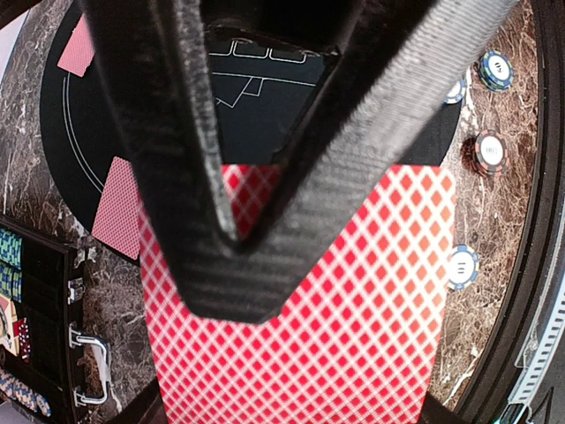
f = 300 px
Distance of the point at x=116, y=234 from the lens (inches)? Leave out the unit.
10.9

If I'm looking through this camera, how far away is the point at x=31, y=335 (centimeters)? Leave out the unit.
28.6

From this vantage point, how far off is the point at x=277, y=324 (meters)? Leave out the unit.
0.056

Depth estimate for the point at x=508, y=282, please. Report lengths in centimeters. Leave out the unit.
24.5

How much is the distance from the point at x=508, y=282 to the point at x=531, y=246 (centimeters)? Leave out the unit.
4.6

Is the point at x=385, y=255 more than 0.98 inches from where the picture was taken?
Yes

